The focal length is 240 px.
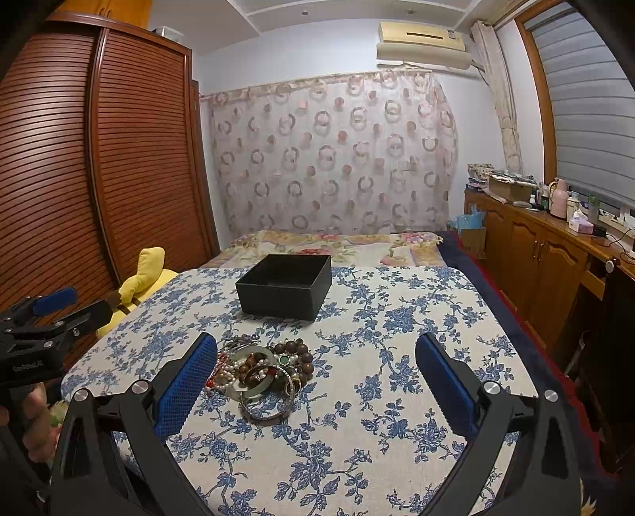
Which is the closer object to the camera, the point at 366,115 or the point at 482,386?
the point at 482,386

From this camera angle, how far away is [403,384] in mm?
238

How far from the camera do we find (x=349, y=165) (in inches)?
80.85

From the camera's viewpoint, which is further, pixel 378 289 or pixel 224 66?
pixel 224 66

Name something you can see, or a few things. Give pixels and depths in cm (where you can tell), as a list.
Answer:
- open black box (284, 292): 35.5 cm
- metal bangle (268, 413)
- blue-flowered tablecloth (377, 357): 28.3 cm
- pale bangle (254, 391)
- yellow plush toy (149, 274): 67.1 cm

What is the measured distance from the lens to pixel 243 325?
1.208ft

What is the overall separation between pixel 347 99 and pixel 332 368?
2243mm

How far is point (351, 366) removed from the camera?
27.4 centimetres

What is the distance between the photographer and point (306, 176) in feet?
7.034

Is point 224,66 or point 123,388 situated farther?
point 224,66

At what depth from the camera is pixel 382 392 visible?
9.12 inches

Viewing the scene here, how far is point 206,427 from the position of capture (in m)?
0.198

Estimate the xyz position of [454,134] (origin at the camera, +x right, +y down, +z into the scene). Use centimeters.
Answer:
(126.4, -122.3, 173.2)

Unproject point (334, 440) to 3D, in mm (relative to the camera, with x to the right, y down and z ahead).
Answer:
(17, 161, 186)

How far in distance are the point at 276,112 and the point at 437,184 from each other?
5.332 feet

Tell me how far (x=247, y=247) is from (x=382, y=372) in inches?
52.65

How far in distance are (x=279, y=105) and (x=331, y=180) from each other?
2.908ft

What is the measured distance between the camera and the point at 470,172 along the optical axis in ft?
6.092
